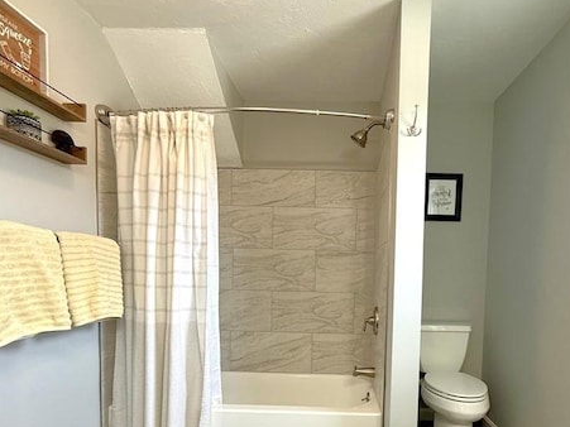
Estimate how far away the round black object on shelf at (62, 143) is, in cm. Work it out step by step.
Edges: (49, 133), (76, 147)
Real size ~ 12.8 cm
Size in pixels = sqrt((76 - 49)**2 + (147 - 133)**2) = 30 px
Focal length ~ 360 px
Distance from the camera = focal length * real size / size in pixels = 360 * 12.8 / 30 = 153.6 cm
